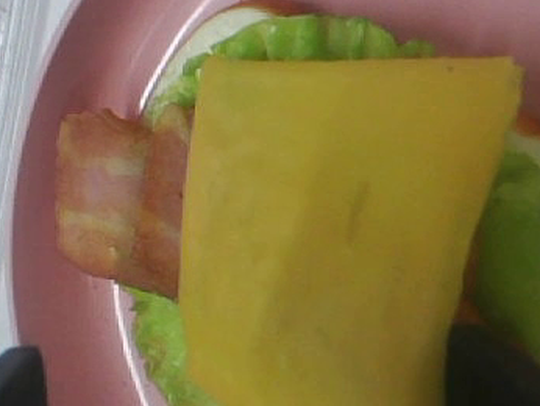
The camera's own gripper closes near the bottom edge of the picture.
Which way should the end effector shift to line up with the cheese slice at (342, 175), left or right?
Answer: Should be right.
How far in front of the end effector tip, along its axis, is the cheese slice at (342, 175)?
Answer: 0.018 m.
